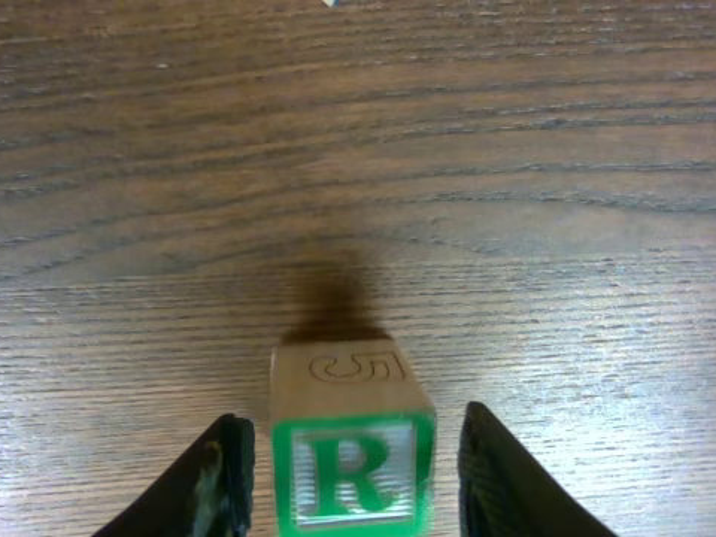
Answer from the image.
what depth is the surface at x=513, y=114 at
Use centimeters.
10.4 cm
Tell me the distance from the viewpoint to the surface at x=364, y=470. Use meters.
0.084 m
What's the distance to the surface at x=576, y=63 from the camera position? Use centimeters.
10.3 cm
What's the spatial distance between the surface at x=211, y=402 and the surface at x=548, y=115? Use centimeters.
10.2 cm
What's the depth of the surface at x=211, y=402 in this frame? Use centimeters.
11.7 cm
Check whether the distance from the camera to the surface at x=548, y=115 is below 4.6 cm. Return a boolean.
False
